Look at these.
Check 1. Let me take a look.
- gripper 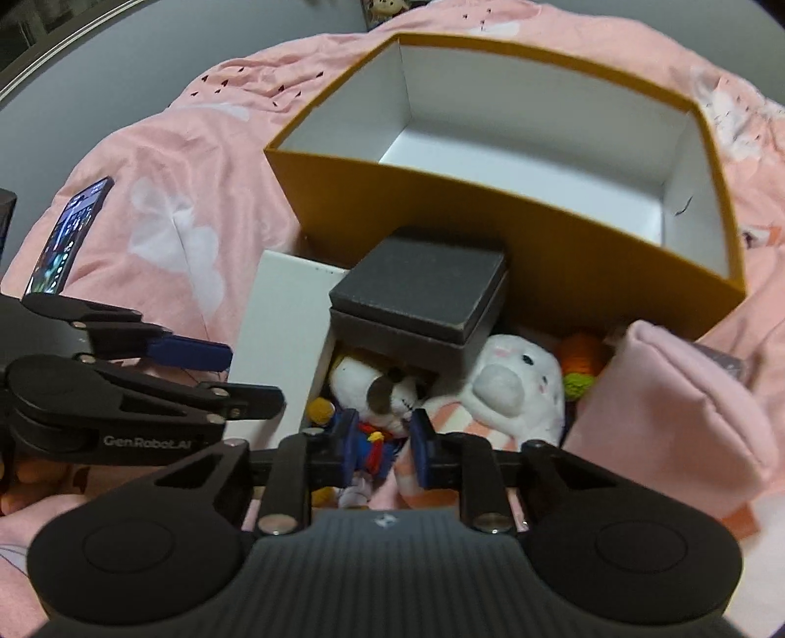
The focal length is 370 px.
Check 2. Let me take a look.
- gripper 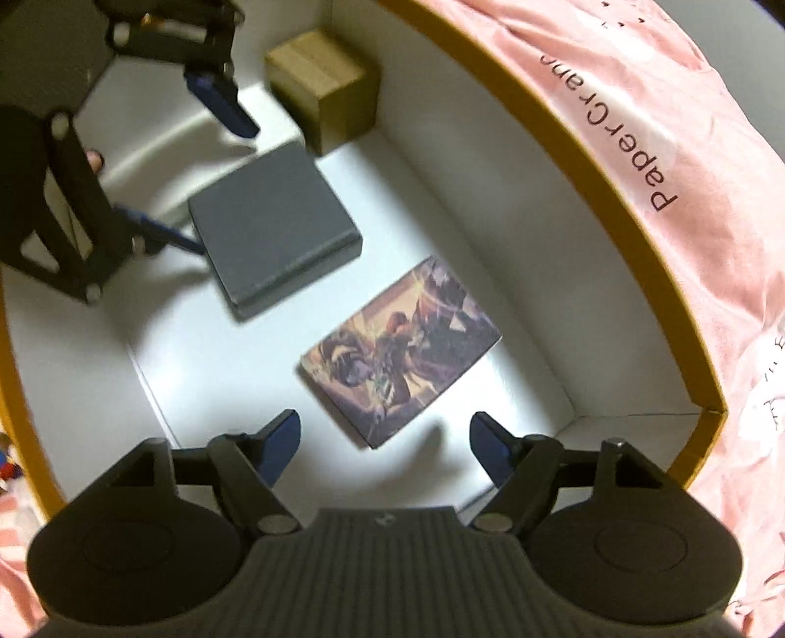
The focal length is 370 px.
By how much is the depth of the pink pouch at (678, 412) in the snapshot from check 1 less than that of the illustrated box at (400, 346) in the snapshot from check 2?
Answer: 7.3 centimetres
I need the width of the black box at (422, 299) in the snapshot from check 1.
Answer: 8.4 centimetres
